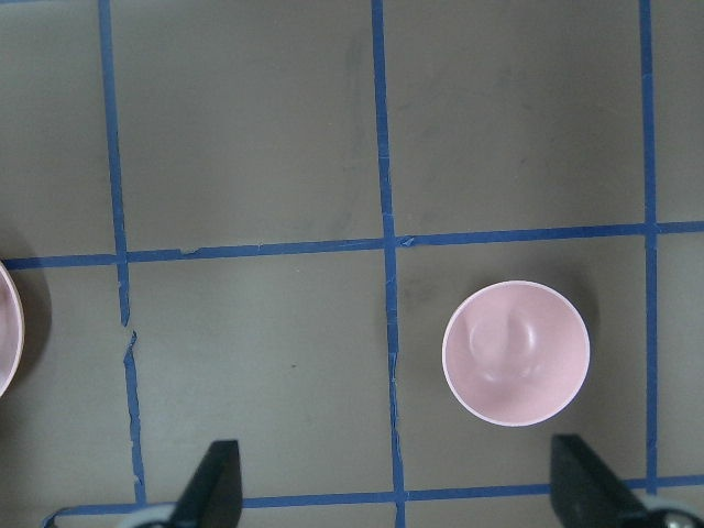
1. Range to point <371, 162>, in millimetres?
454
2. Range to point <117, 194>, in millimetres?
458
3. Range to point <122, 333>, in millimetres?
467
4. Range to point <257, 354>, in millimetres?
467
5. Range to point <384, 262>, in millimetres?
461
